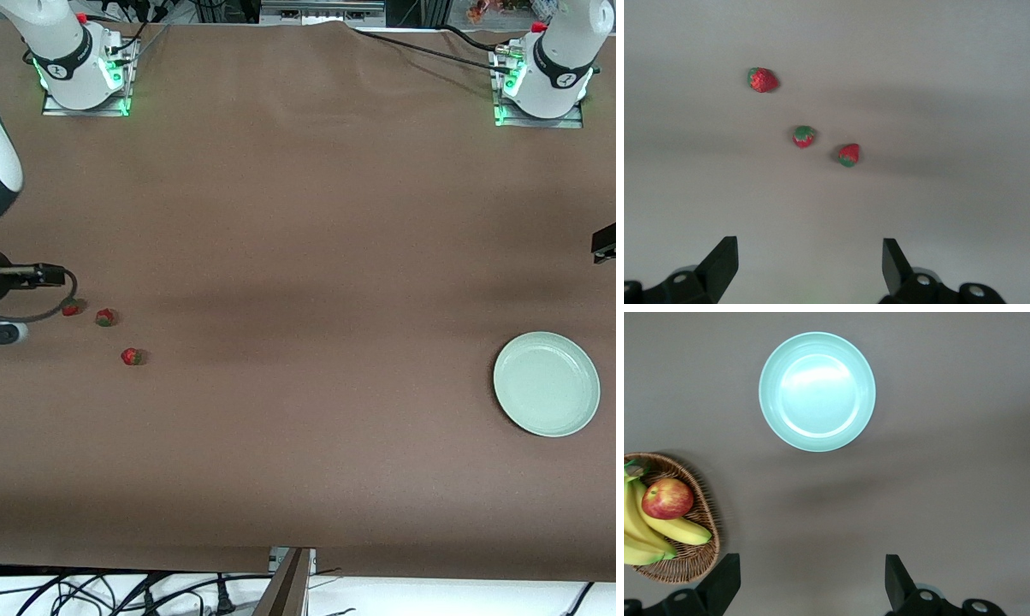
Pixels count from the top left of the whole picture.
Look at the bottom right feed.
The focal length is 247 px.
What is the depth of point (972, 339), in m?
0.418
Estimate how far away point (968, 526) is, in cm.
50.6
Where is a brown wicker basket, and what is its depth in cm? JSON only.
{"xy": [690, 555], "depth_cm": 51.7}
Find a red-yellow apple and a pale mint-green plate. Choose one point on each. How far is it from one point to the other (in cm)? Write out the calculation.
Red-yellow apple: pixel (668, 498), depth ≈ 41.6 cm
Pale mint-green plate: pixel (817, 390), depth ≈ 43.6 cm
Gap across the image ≈ 31.7 cm
Depth gap = 43.6 − 41.6 = 2.0 cm
Total distance = √(gap across the image² + depth gap²) = √(31.7² + 2.0²) = 31.8 cm
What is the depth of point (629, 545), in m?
0.414
